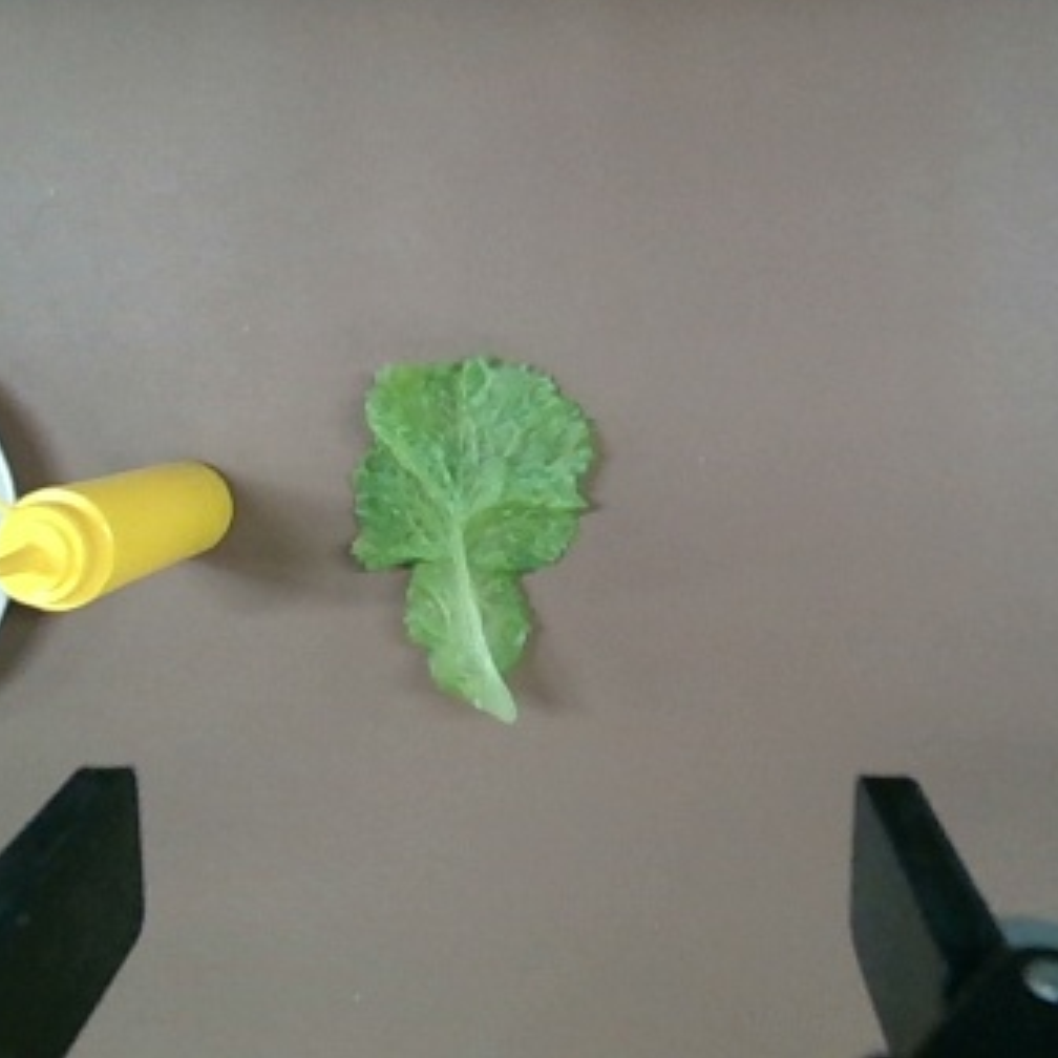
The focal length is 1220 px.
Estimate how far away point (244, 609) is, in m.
0.606
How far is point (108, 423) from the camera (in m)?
0.610
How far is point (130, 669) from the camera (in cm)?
60.9
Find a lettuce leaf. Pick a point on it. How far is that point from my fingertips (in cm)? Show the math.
Where the fingertips would meet: at (507, 805), depth ≈ 16.4 cm
Lettuce leaf: at (470, 480), depth ≈ 57.9 cm
Ahead = object depth − fingertip depth = 57.9 − 16.4 = 41.5 cm
Right of the fingertips ≈ -4.5 cm
Down from the fingertips ≈ -0.3 cm
Total distance = √(ahead² + right² + down²) = √(41.5² + (-4.5)² + (-0.3)²) = 41.7 cm
